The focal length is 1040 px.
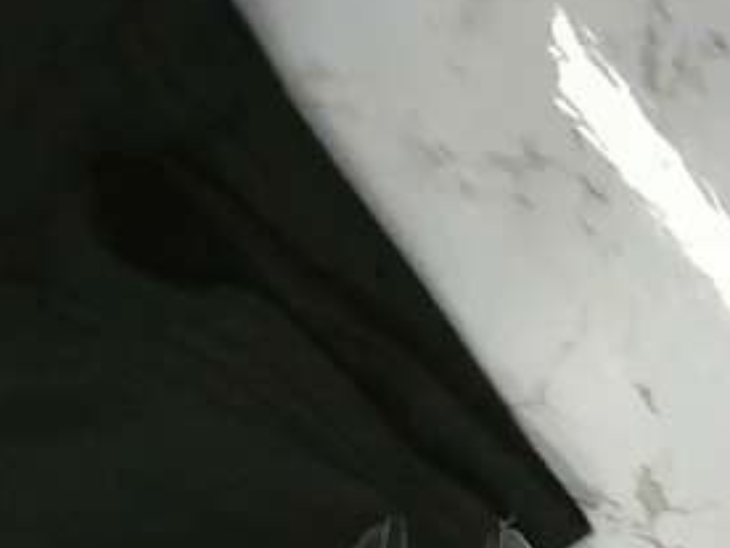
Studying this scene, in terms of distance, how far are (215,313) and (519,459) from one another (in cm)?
6.4

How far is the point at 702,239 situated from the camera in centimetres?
18.3

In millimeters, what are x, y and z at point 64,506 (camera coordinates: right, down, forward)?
(-60, 47, 209)

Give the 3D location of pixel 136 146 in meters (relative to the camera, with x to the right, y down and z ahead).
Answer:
(-0.039, -0.021, 0.185)

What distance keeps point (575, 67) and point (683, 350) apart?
0.183 feet

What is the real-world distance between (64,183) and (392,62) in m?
0.06

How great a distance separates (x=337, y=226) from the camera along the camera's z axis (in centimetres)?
18.8

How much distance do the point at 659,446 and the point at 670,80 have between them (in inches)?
2.72

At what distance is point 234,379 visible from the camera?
0.20 metres

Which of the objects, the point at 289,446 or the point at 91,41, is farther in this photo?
the point at 289,446

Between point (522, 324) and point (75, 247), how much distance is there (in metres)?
0.08

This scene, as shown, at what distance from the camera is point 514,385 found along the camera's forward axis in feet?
0.64

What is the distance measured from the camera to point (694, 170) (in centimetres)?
18.0

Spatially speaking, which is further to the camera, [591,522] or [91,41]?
[591,522]

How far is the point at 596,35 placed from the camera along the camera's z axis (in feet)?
0.57

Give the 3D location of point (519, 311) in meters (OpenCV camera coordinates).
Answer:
(0.029, 0.007, 0.190)

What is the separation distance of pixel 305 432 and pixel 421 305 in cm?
3.4

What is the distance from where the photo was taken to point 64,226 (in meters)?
0.19

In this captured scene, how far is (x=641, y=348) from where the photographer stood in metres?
0.19

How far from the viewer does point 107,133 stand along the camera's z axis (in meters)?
0.18

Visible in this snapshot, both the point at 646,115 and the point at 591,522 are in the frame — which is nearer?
the point at 646,115
